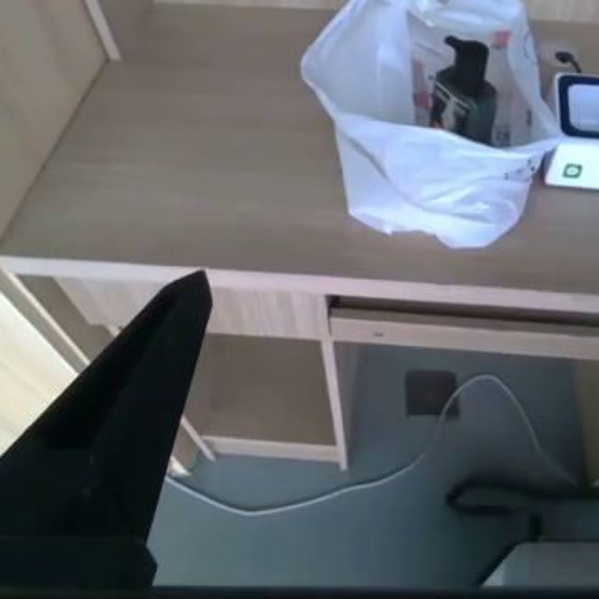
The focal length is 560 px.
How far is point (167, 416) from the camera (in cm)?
10.7
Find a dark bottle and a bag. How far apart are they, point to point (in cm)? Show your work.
Dark bottle: at (463, 94), depth ≈ 51.0 cm
Bag: at (438, 183), depth ≈ 48.0 cm
Difference across the image ≈ 9.4 cm
Depth difference = 51.0 − 48.0 = 3.0 cm
Distance = √(difference across the image² + depth difference²) = √(9.4² + 3.0²) = 9.9 cm
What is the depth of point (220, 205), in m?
0.561
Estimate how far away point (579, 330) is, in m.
0.587
